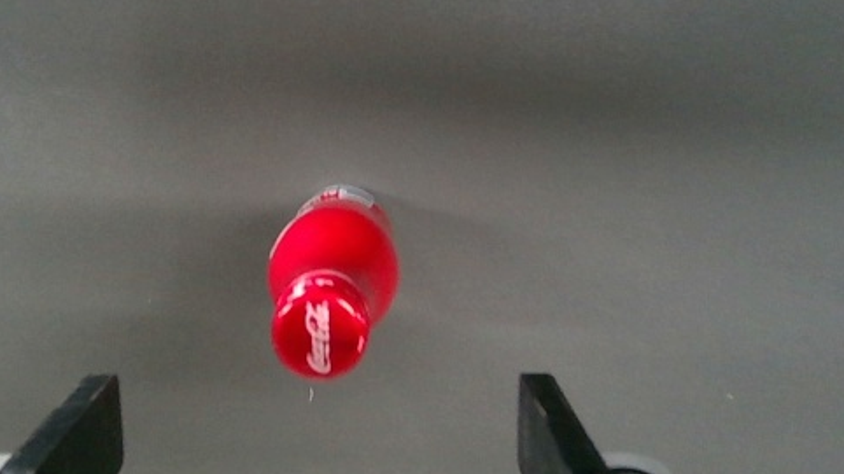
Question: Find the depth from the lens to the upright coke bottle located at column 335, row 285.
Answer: approx. 0.206 metres

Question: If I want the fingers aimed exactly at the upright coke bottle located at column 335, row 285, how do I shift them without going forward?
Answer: right 0.004 metres / up 0.007 metres

